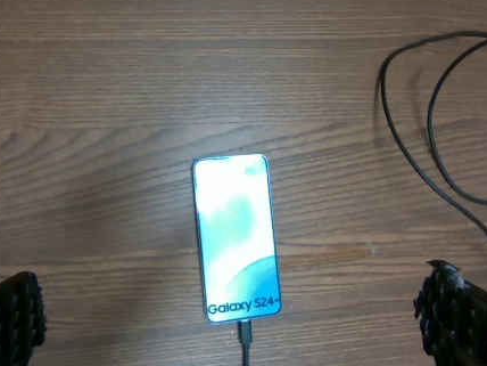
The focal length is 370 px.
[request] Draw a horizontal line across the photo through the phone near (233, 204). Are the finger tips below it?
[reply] Yes
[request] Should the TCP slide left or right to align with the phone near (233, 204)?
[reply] Right
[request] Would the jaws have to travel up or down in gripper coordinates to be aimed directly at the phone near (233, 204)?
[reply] Down
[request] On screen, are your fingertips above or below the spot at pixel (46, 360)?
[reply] Above
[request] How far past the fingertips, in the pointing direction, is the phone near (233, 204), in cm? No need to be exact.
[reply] Around 24 centimeters
